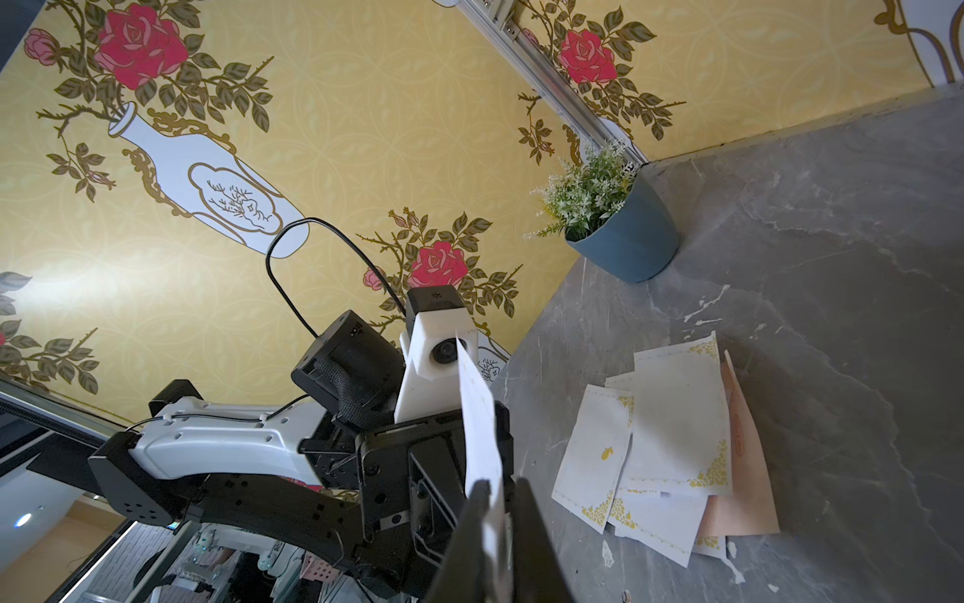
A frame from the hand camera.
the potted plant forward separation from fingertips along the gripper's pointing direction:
388 mm
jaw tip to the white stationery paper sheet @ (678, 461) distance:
287 mm
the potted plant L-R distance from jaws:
Right 152 mm
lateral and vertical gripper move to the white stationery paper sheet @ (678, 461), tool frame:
Right 168 mm, down 172 mm
